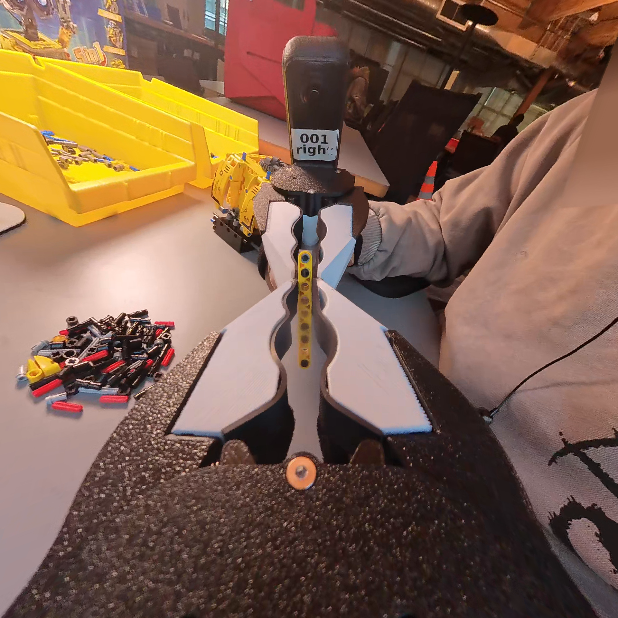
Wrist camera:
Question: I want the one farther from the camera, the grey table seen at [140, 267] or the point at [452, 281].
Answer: the point at [452, 281]

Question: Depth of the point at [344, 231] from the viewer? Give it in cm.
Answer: around 18.6 cm

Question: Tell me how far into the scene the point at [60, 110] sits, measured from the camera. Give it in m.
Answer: around 0.421 m

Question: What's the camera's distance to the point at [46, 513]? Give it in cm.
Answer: around 13.6 cm

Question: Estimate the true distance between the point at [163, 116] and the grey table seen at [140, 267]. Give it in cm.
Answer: around 26.6 cm

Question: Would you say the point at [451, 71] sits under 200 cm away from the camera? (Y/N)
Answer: N

